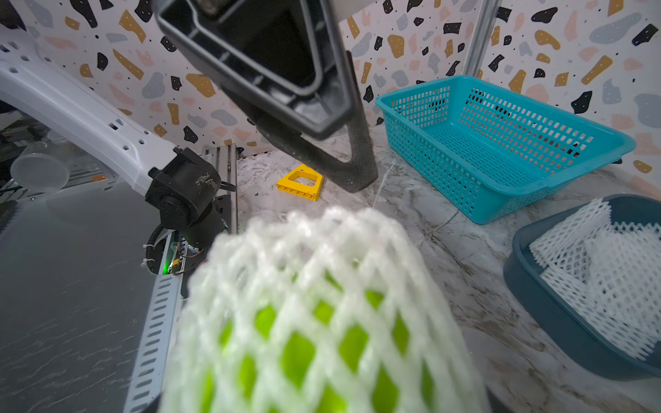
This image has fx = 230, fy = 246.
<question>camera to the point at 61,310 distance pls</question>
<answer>The distance between the lens and the point at 61,310 is 34.5 centimetres.</answer>
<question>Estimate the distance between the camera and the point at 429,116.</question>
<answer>In camera coordinates, the point at 429,116 has a depth of 58.5 centimetres.</answer>
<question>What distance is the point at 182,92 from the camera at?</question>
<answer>The estimated depth of the point at 182,92 from the camera is 54.1 centimetres.</answer>
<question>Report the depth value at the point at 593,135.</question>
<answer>From the lens, the point at 593,135 is about 37.4 centimetres away.</answer>
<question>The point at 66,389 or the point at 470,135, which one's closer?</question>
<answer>Measured from the camera, the closer of the point at 470,135 and the point at 66,389 is the point at 66,389.</answer>
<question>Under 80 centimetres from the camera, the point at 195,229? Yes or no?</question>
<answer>yes</answer>
